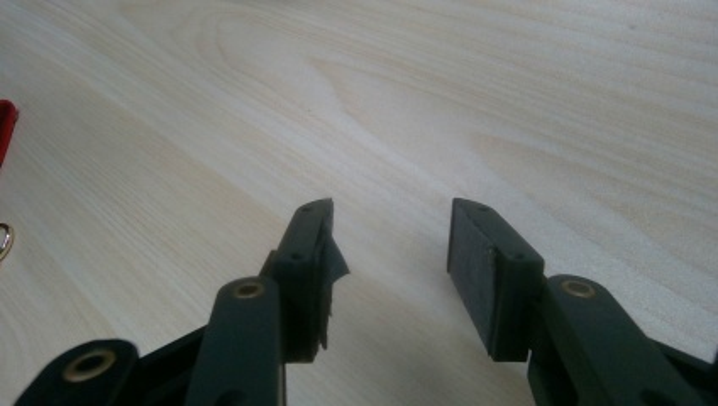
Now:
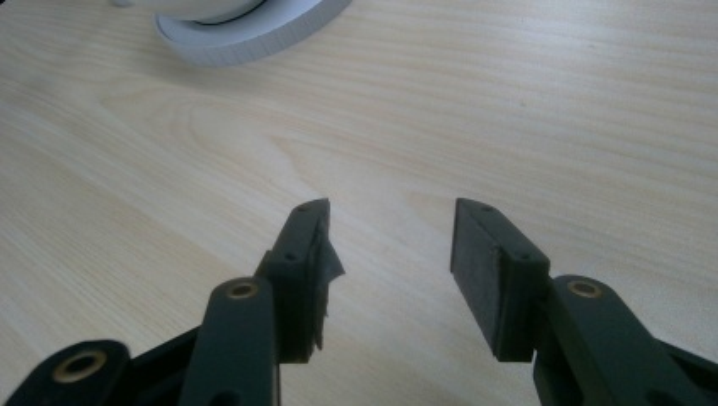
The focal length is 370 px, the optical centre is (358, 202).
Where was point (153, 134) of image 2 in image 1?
[177, 50]
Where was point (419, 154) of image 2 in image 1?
[489, 87]
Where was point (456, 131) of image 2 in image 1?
[539, 59]
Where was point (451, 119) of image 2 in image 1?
[533, 44]
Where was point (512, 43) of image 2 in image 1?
out of view
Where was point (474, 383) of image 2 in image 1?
hidden
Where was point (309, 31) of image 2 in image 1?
out of view
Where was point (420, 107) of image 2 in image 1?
[495, 27]
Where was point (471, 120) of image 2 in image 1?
[560, 47]
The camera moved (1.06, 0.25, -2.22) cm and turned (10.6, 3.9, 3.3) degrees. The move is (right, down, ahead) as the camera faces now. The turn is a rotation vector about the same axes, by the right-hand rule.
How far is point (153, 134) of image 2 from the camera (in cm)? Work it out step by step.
Match in image 1: (177, 50)
Lens distortion: small
Corrected for the turn = (177, 50) rotated by (-10.6, -3.9, -3.3) degrees = (149, 132)
Shift in x = 149 − 153 = -4 px, too small to triangulate
Depth ≈ 23.2 cm
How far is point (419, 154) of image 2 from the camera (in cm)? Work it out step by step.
Match in image 1: (489, 87)
Lens distortion: small
Corrected for the turn = (489, 87) rotated by (-10.6, -3.9, -3.3) degrees = (452, 154)
Shift in x = 452 − 419 = 33 px
Pixels from centre = 452 − 358 = 94 px
Depth = (focal length × move right − pixels from centre × move ahead) ÷ shift = (370 × 1.06 − 94 × (-2.22)) ÷ 33 = (392.2 − (-208.68)) ÷ 33 = 600.88 ÷ 33 = 18.2 cm
